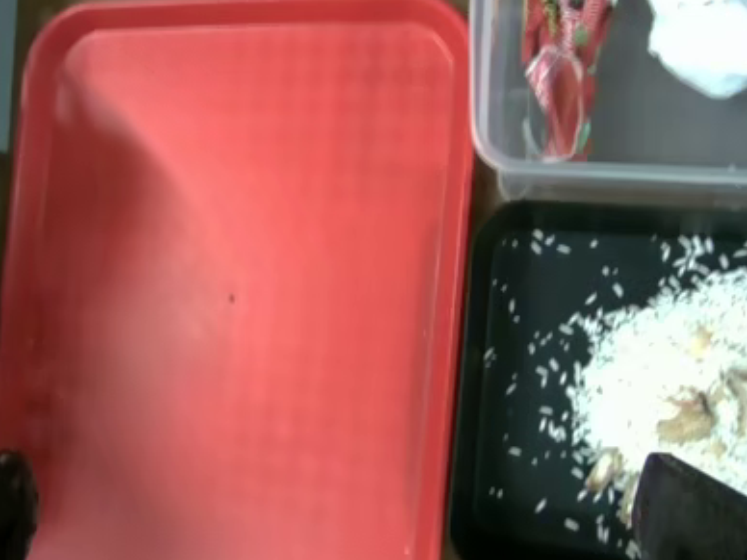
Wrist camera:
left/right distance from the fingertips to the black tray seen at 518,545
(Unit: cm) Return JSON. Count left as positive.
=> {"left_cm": -9.6}
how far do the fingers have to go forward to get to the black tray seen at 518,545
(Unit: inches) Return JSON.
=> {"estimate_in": 6.4}
